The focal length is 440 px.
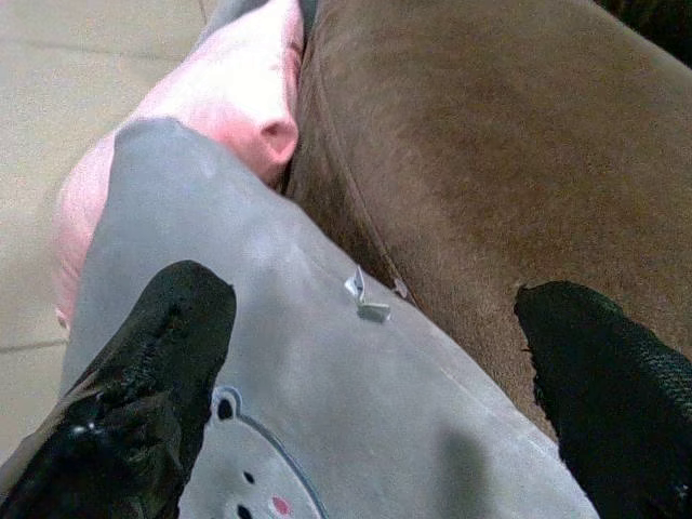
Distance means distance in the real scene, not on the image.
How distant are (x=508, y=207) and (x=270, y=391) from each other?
144mm

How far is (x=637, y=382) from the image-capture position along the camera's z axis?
6.9 centimetres

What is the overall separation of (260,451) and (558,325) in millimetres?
122

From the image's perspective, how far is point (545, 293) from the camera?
95mm

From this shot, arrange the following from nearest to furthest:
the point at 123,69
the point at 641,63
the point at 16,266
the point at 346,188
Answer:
the point at 346,188 < the point at 641,63 < the point at 16,266 < the point at 123,69

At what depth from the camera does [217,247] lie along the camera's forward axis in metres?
0.196

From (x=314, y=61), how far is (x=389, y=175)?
13.3 cm

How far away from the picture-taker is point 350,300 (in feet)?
0.600

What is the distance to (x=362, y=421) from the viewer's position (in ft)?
0.516

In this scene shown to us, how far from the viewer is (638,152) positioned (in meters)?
0.269

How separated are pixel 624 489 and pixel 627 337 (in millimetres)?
24

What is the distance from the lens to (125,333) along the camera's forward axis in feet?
0.228

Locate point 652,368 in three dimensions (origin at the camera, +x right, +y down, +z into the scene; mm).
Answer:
(48, 17, 68)

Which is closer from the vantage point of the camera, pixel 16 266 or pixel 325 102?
pixel 325 102

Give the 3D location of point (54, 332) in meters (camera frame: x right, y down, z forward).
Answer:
(-0.331, 0.086, 0.495)

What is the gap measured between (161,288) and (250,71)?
0.985 feet

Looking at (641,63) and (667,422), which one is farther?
(641,63)

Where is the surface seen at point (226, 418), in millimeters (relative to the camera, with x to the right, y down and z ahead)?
(-47, 63, 170)

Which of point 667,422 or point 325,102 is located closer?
point 667,422

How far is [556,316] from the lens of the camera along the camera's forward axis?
8.8 centimetres

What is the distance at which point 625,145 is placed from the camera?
0.883 ft

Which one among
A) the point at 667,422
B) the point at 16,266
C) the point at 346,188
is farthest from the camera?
the point at 16,266

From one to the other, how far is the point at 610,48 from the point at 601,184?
191 mm
